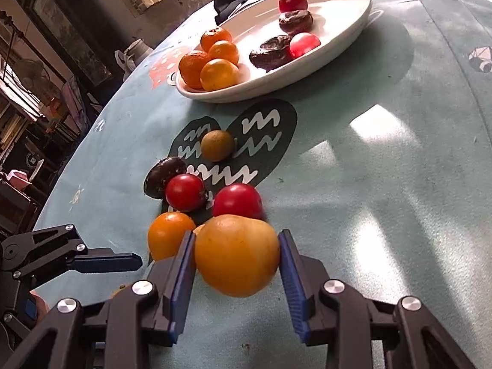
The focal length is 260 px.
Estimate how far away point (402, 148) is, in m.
0.13
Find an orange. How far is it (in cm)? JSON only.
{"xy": [168, 228], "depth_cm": 16.7}
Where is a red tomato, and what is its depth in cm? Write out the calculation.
Pixel: (241, 199)
Edge pixels: (214, 199), (261, 201)
Span in pixels = sqrt((261 - 214)^2 + (201 - 199)^2) = 47 px
Real span: about 2.8 cm
Distance from the camera = focal length * real span / span in pixels = 260 * 2.8 / 47 = 15.5 cm
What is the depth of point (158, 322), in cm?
6.6
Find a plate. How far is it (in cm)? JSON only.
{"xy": [339, 6], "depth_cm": 26.7}
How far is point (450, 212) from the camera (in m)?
0.10
